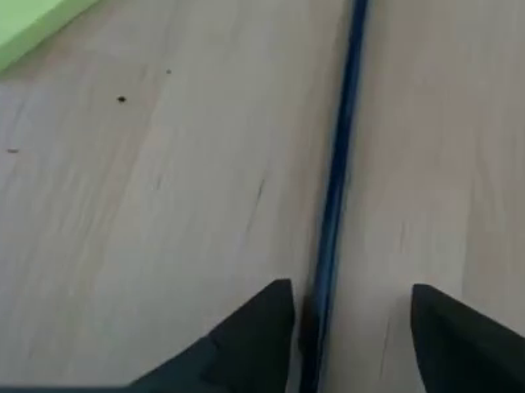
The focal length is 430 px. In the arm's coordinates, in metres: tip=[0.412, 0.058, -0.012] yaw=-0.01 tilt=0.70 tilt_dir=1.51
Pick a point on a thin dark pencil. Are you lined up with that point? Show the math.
Thin dark pencil: at (334, 224)
Spot straight below the gripper: (349, 309)
Offset right in the image ≈ -0.004 m
Offset up in the image ≈ 0.021 m
Image right, in the arm's axes = (cos(yaw), sin(yaw)) = (cos(-0.01), sin(-0.01)) = (1.000, -0.010)
Image up, in the arm's axes = (-sin(yaw), cos(yaw)) = (0.010, 1.000)
Move = offset right * image right + offset up * image up = -0.004 * (1.000, -0.010) + 0.021 * (0.010, 1.000) = (-0.004, 0.021) m
Target = tip + move = (0.412, 0.058) + (-0.004, 0.021) = (0.408, 0.079) m
Length of the move = sqrt((-0.004)^2 + 0.021^2) = 0.021 m
Lined up (within 0.02 m)? 0.021 >= 0.02, so no
